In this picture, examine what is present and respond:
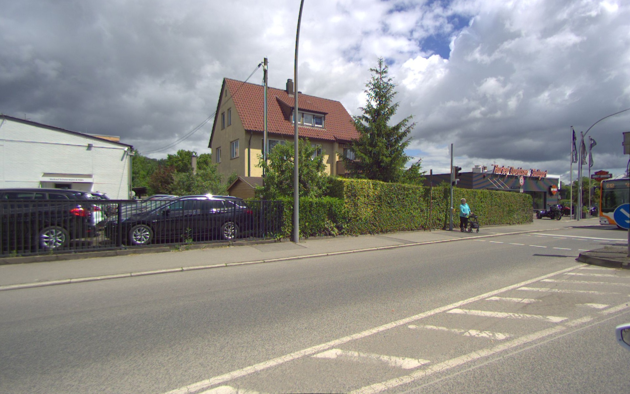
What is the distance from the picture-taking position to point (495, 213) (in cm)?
1963

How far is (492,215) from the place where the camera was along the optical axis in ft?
64.0

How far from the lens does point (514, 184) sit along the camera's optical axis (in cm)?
2313

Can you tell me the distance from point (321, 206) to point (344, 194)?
3.65ft

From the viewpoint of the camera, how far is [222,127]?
92.3 feet

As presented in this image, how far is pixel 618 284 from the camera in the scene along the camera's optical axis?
574cm

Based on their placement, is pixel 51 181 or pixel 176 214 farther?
pixel 51 181

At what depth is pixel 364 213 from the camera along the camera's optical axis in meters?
13.2

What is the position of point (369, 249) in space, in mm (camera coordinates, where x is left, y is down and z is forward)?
(-1623, 1493, 9973)

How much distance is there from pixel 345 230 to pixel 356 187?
1708 millimetres

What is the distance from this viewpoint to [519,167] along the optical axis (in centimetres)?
3789

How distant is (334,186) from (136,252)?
281 inches

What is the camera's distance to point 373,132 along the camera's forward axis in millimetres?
18336

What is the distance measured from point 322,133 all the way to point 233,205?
1898cm

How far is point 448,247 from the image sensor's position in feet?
33.8

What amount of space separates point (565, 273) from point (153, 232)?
33.0ft

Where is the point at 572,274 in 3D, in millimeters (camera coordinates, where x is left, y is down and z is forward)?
(-5115, 1445, 6492)

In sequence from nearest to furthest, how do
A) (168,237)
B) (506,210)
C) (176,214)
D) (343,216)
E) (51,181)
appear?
1. (176,214)
2. (168,237)
3. (343,216)
4. (506,210)
5. (51,181)

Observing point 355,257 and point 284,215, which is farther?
point 284,215

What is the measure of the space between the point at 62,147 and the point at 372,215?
79.4ft

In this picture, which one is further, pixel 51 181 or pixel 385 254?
pixel 51 181

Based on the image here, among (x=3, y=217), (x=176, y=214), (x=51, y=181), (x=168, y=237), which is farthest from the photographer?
(x=51, y=181)

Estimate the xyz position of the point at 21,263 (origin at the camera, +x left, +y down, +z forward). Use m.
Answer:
(6.44, 1.35, 7.03)
